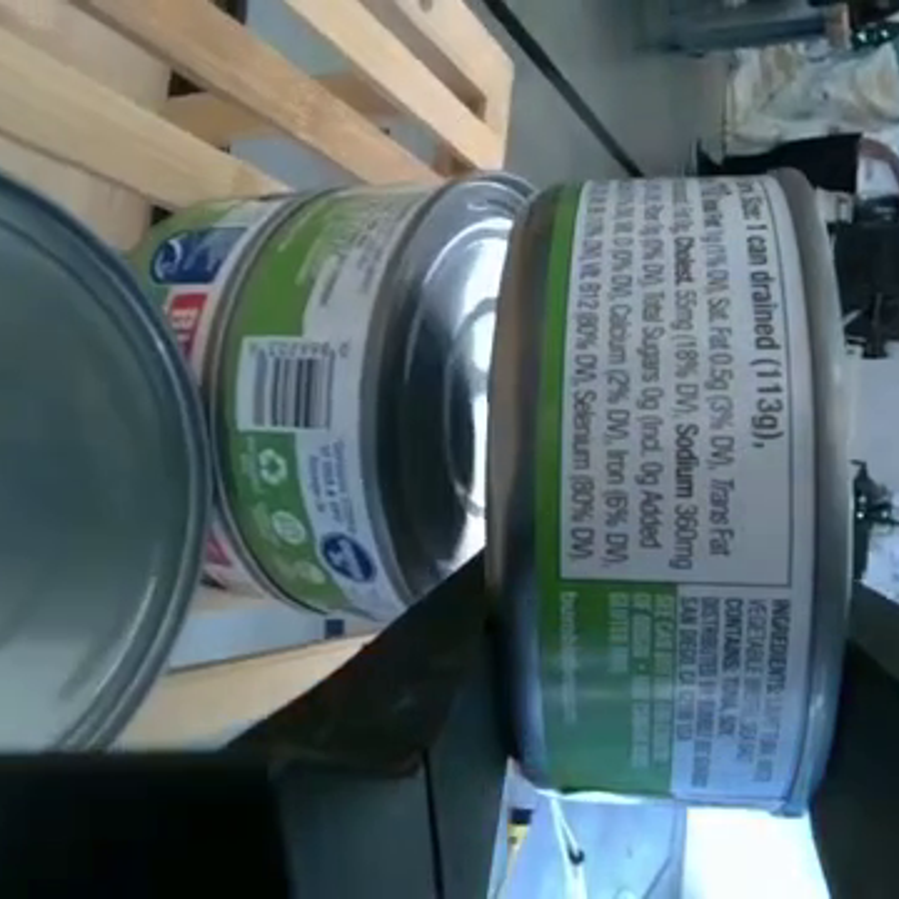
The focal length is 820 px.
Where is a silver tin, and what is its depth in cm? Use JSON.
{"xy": [623, 697], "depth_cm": 7.9}
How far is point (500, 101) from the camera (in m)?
0.266
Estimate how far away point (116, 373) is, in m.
0.118
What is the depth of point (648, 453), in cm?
7.7
